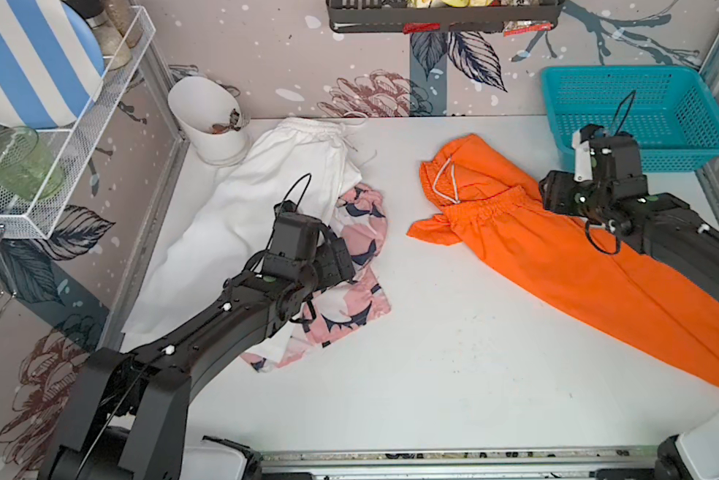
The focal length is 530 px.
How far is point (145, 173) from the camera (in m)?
1.178
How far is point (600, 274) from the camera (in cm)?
96.7
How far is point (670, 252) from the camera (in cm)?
61.4
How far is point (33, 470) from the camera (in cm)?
79.9
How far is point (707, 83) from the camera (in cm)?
115.7
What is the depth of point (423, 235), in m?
1.037
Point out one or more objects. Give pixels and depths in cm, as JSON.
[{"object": "blue white striped plate", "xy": [17, 55], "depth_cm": 73.7}, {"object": "white ceramic cup", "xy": [204, 110], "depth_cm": 111.6}, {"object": "green glass bowl", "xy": [15, 156], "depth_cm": 70.4}]
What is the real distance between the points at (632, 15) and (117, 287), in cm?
116.4
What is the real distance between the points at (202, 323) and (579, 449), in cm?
61.2
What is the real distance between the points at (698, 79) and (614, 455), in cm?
79.7
